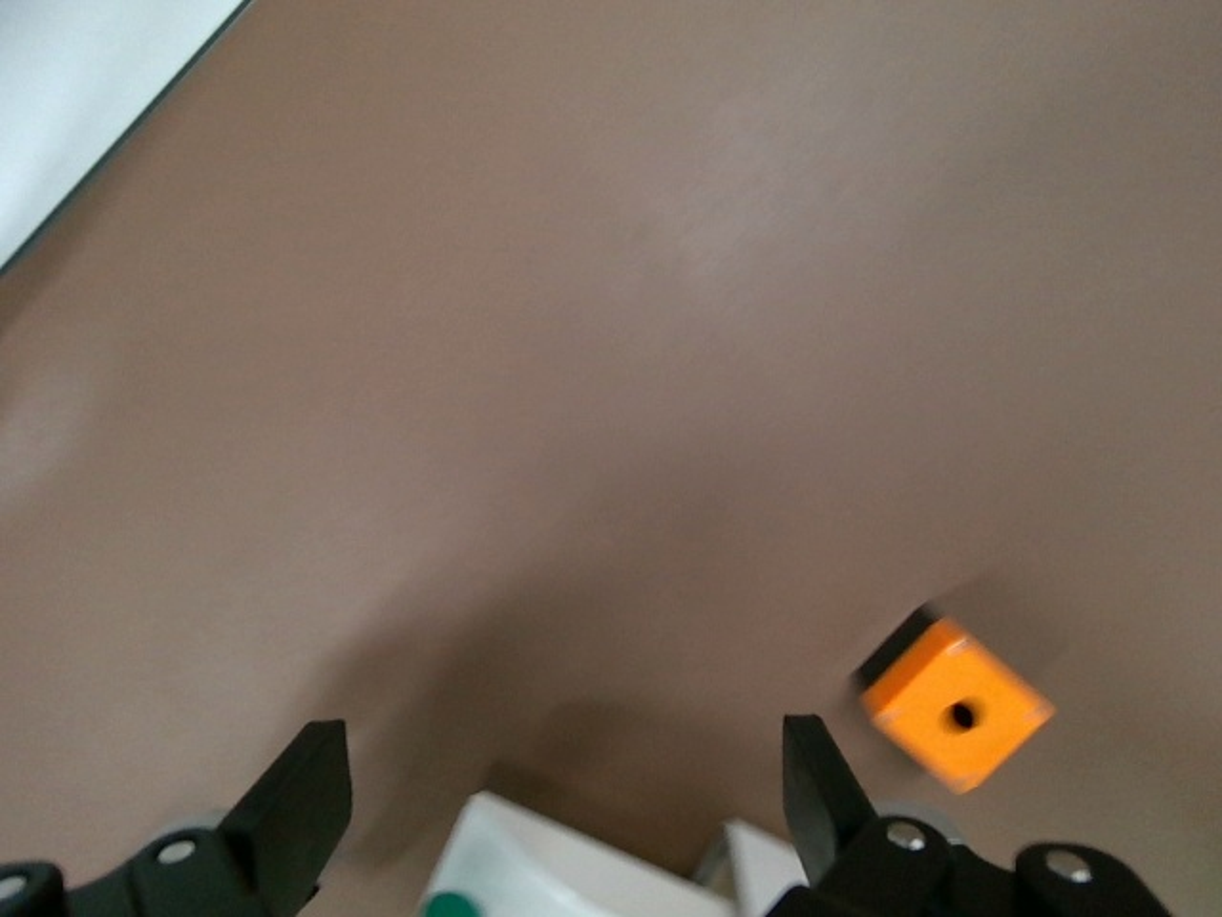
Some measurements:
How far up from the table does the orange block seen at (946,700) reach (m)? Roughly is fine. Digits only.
0.06
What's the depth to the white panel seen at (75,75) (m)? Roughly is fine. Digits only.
0.47
